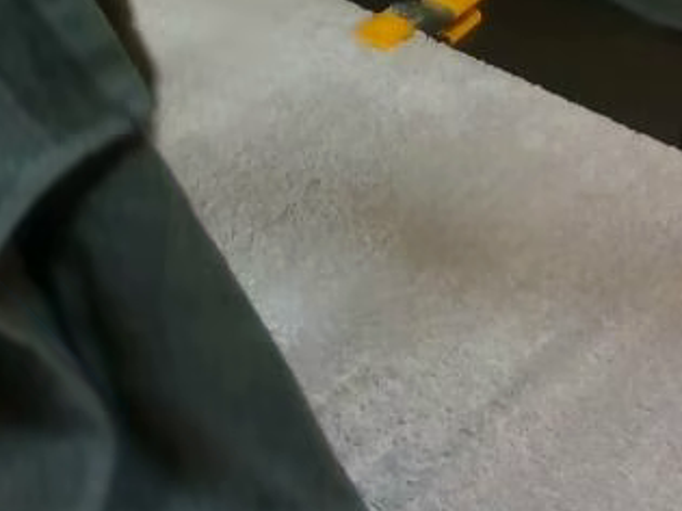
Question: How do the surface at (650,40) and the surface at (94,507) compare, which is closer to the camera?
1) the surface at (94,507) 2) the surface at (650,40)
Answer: 1

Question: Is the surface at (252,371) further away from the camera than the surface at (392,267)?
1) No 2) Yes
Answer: 1

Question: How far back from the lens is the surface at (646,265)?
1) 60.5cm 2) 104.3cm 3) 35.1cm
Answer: 1

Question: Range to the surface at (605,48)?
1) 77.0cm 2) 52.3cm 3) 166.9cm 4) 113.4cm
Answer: 4

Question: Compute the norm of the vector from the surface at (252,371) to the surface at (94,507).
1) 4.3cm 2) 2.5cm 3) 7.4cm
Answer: 3

